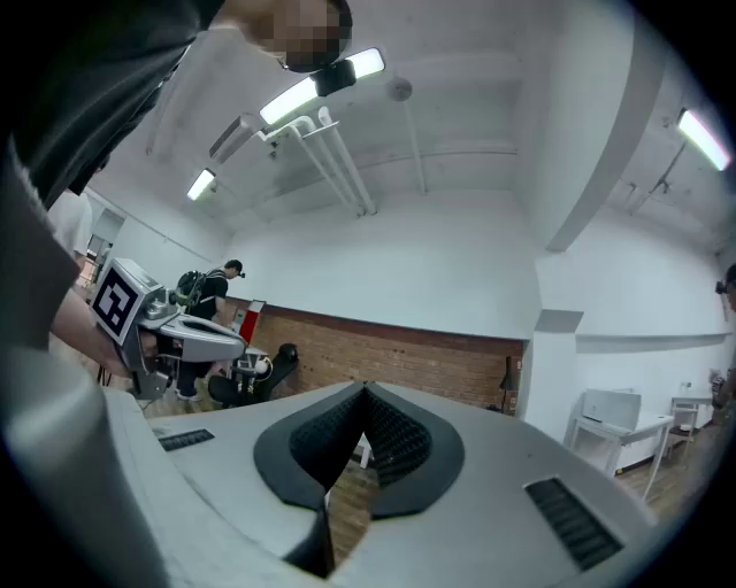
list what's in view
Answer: gripper jaws, people, backpack, ceiling lights, pipes, brick wall, white tables
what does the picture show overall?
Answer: A fisheye view past a gripper's black jaws into a white room with a brick lower wall, a few people, and bright ceiling lights.
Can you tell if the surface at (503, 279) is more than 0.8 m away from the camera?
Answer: yes
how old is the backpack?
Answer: Can't tell the backpack's age from a photo.
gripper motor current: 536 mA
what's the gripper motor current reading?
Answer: The gripper motor current reads 536 mA.
